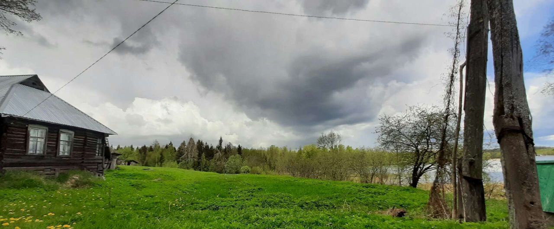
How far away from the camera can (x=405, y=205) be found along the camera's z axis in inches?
480

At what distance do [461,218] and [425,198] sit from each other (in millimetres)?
9660

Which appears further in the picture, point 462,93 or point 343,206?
point 343,206

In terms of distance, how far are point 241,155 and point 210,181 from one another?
50501mm

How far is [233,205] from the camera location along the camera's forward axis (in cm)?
1105

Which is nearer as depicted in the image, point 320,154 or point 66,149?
point 66,149

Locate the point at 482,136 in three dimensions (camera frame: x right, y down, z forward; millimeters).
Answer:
(4572, 495, 5551)

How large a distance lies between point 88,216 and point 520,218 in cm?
981

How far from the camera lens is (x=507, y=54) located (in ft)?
12.8

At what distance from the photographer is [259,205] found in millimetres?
11039

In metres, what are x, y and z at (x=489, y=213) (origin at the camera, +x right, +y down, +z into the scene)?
(6.89, 3.20, 8.09)

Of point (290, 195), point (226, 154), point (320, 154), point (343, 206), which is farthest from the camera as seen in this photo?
point (226, 154)

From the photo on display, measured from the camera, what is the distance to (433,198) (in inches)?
331

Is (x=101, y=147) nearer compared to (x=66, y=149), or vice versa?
(x=66, y=149)

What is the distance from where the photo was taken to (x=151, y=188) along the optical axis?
18688 millimetres

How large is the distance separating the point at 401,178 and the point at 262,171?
3093cm

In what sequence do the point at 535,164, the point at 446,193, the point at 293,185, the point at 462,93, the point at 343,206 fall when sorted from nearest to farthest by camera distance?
the point at 535,164, the point at 462,93, the point at 343,206, the point at 446,193, the point at 293,185

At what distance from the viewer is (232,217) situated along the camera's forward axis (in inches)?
311

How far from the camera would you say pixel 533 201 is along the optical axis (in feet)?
11.4

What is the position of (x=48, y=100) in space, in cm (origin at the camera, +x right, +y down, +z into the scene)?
(-1706, -102, 1867)

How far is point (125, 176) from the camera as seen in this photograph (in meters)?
26.5

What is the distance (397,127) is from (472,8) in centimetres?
1742

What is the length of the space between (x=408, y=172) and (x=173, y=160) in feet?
208
